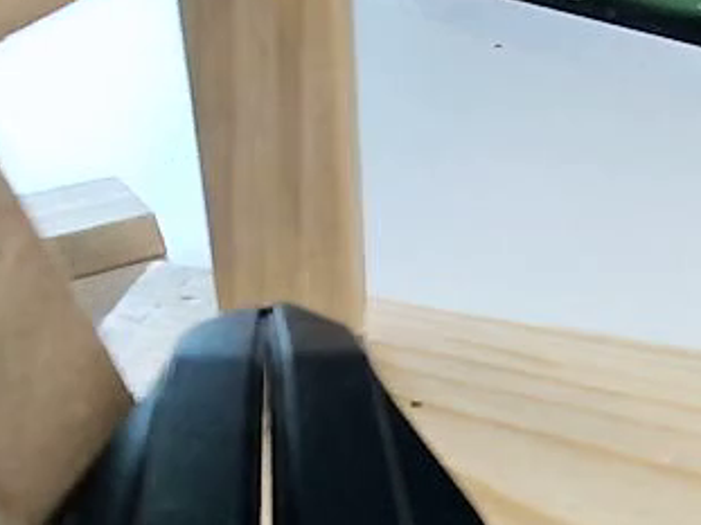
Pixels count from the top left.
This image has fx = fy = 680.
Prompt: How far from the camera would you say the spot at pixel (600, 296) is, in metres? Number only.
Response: 0.244

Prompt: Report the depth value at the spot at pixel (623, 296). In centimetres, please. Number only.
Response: 24.5

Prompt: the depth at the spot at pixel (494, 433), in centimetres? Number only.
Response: 16.7

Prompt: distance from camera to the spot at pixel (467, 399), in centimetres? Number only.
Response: 17.7

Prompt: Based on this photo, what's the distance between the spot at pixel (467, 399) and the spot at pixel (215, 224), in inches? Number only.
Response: 3.0

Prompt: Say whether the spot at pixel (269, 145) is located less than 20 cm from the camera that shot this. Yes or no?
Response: Yes

